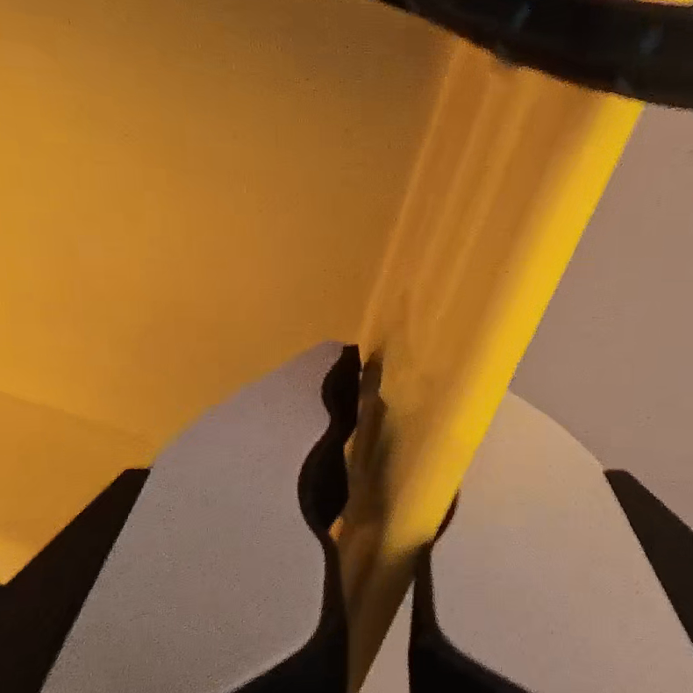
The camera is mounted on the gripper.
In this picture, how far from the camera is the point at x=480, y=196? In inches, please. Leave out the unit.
3.8

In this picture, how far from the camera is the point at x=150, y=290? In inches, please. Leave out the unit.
7.5

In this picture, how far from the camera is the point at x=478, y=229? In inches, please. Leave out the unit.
3.6

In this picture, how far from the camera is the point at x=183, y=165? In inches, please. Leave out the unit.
6.9

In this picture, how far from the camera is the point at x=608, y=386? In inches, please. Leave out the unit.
7.2

